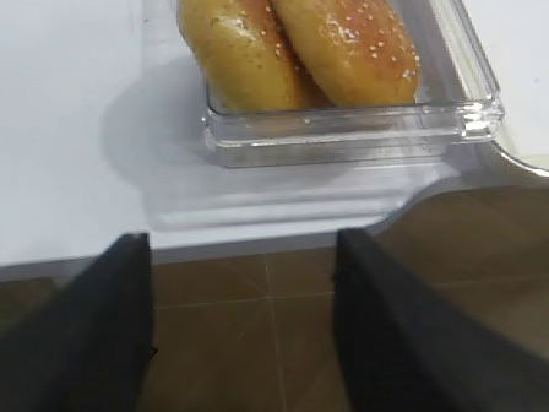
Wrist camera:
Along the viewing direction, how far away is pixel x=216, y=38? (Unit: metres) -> 0.258 metres
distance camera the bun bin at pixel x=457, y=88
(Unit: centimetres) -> 30.5 centimetres
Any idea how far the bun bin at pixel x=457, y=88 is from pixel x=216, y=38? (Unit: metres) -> 0.127 metres
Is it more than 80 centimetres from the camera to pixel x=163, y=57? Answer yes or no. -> No
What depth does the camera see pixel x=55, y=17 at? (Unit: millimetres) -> 352 millimetres
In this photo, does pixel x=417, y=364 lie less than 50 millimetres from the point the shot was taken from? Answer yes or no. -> No
